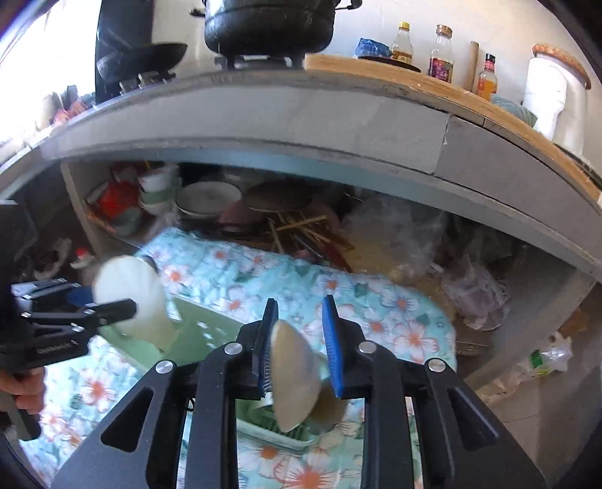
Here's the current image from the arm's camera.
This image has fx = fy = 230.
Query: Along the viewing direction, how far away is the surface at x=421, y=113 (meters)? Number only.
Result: 0.137
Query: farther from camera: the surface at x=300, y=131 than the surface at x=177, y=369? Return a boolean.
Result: true
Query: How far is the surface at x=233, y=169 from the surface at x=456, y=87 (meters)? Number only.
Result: 0.684
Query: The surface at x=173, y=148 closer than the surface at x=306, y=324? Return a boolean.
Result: true
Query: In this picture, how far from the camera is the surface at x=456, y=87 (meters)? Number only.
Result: 0.133
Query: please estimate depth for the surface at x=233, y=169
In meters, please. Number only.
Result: 0.708
